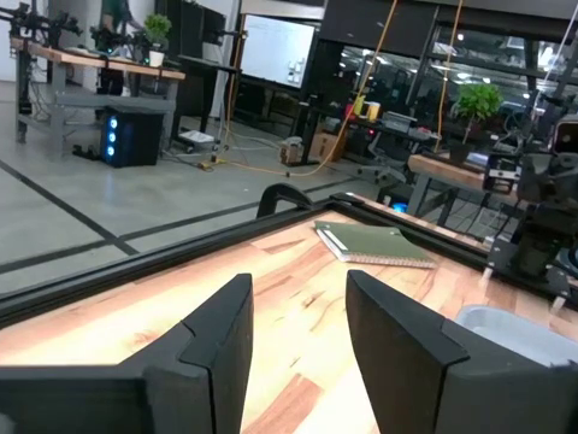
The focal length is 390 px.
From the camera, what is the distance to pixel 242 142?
5418mm

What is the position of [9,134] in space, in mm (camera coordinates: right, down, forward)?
(-2594, -766, 3421)

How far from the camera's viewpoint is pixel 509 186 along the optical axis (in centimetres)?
56.7

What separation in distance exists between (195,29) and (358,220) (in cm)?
337.1

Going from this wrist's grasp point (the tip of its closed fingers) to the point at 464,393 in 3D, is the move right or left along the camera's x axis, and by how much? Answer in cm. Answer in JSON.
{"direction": "right", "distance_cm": 2.2}

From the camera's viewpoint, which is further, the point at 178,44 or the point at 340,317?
the point at 178,44

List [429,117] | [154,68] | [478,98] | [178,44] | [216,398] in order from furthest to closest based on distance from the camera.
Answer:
[429,117] → [178,44] → [154,68] → [478,98] → [216,398]

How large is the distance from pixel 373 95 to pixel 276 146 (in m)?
1.558

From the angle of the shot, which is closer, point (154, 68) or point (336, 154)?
point (154, 68)

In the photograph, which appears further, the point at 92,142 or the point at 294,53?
the point at 294,53

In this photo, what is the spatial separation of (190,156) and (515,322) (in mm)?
4025

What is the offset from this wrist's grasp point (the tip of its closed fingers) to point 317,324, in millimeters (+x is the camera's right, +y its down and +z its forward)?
(27, 98, 319)

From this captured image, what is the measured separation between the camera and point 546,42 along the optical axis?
15.387ft

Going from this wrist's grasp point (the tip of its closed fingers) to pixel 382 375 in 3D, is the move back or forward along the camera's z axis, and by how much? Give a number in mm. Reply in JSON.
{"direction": "back", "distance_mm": 27}

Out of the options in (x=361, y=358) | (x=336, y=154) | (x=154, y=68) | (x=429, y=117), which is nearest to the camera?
(x=361, y=358)

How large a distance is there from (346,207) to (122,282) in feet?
1.700

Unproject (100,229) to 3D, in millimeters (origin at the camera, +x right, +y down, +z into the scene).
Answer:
(-1129, 75, 2255)

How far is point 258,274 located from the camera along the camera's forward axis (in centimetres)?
49.7

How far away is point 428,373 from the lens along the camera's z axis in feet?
0.211

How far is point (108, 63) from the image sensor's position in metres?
2.529

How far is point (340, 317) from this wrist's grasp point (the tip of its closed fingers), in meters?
0.360

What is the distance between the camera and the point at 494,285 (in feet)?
2.178

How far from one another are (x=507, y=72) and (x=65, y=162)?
189.38 inches

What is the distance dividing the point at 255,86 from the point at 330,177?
2.025 meters

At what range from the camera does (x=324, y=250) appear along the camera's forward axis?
24.37 inches

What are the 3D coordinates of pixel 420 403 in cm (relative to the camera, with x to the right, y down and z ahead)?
(2.2, 3.2, 6.7)

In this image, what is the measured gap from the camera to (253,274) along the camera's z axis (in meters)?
0.494
